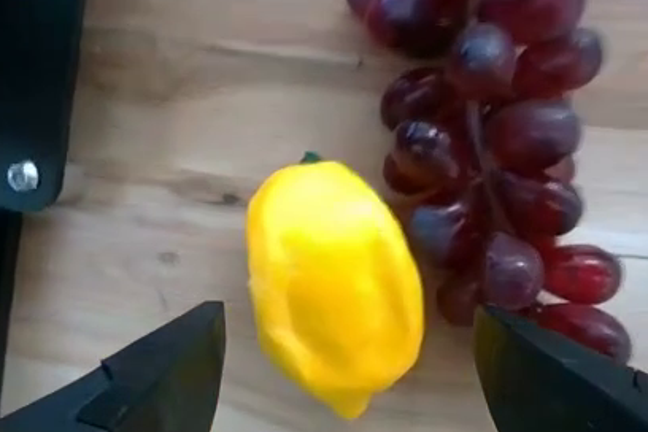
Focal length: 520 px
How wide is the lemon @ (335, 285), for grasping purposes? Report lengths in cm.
6.1
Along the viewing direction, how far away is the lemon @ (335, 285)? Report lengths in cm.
12.8
